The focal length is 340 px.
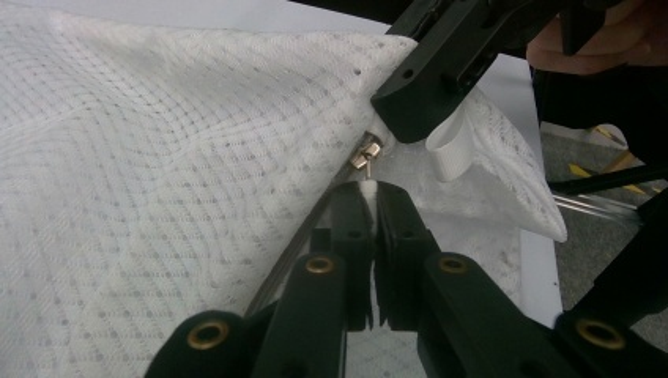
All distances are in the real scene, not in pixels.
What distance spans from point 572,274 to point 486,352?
3.563 ft

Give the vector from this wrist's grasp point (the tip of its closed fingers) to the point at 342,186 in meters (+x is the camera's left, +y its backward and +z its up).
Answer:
(0.007, 0.006, 0.007)

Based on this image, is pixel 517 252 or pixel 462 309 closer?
pixel 462 309

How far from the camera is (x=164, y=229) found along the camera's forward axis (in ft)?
0.510

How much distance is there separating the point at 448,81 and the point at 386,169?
1.56 inches

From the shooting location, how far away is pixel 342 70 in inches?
4.84

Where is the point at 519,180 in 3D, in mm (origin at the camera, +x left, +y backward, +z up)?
(-84, -152, 4)

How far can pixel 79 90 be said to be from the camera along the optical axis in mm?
195

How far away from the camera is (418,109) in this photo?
0.425 feet

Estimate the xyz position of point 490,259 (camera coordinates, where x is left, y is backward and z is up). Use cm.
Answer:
(-7.6, -16.4, -3.4)

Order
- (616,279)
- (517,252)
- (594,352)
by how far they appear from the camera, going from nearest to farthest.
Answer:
(594,352), (517,252), (616,279)

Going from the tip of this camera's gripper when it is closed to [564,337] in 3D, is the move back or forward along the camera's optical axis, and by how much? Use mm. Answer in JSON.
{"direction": "back", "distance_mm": 60}

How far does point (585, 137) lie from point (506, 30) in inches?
55.93

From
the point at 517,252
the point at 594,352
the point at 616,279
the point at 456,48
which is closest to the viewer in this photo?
the point at 594,352

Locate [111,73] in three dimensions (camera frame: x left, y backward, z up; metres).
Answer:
(0.132, -0.202, 0.069)

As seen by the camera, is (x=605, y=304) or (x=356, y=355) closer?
(x=356, y=355)

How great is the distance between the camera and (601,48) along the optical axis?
160 mm

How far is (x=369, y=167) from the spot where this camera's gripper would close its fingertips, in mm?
20

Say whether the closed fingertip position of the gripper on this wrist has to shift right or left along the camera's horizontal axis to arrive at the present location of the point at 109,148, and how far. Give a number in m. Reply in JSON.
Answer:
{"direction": "left", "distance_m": 0.127}

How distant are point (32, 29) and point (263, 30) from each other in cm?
15.3

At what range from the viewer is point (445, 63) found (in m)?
0.123

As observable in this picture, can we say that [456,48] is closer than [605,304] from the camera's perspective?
Yes

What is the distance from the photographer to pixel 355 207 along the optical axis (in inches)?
3.62

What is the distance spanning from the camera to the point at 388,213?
3.41 inches

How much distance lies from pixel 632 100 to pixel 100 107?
1.420 m

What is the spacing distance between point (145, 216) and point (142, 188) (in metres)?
0.018

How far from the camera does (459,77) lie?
0.404 ft
